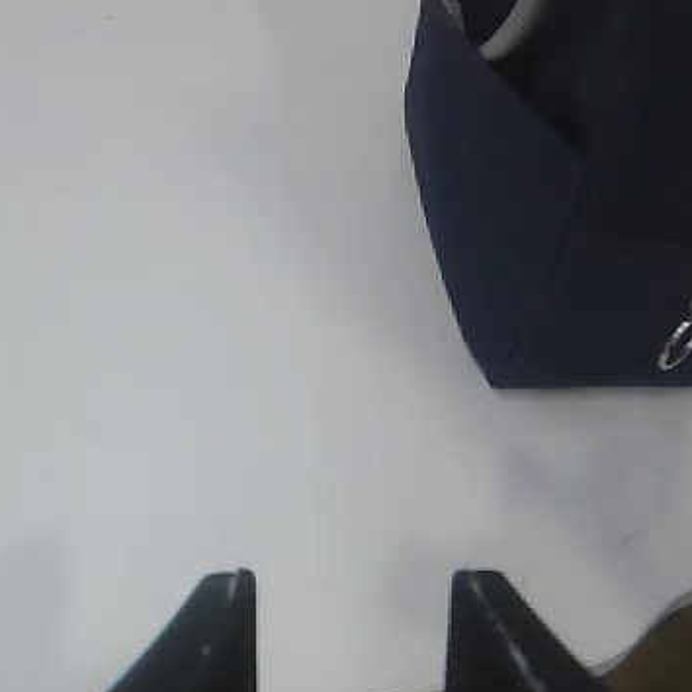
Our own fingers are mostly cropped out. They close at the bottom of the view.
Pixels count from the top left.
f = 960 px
**My camera shows the zipped lunch bag seen at <630, 167>; should I move up or down in this frame to point straight at it?**
up

**How far laterally do the gripper fingers have to travel to be aligned with the zipped lunch bag seen at <630, 167> in cm?**
right: 9.1cm

**How much more must the gripper move forward for its fingers to be level with the zipped lunch bag seen at <630, 167> in cm?**
21.9cm

